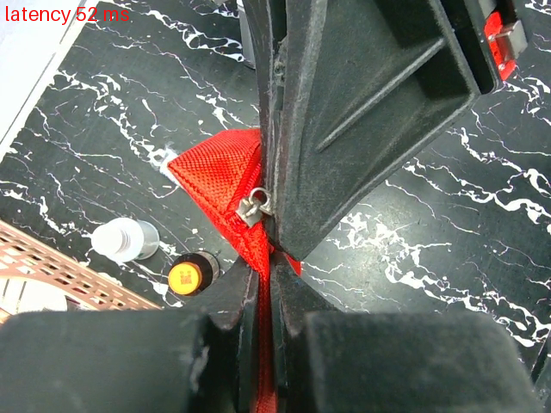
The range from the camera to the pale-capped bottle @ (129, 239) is 33.3 cm.
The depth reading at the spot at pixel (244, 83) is 42.9 cm.
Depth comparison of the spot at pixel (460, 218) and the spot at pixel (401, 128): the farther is the spot at pixel (460, 218).
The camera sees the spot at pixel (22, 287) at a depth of 36.8 cm.
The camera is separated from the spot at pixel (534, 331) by 41.3 cm.
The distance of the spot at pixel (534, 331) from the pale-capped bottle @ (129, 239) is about 48.8 cm.
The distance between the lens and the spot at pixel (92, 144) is 42.0 cm.
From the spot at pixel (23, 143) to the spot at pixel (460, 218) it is 55.6 cm.
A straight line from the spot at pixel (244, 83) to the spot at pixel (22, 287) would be 35.0 cm long.
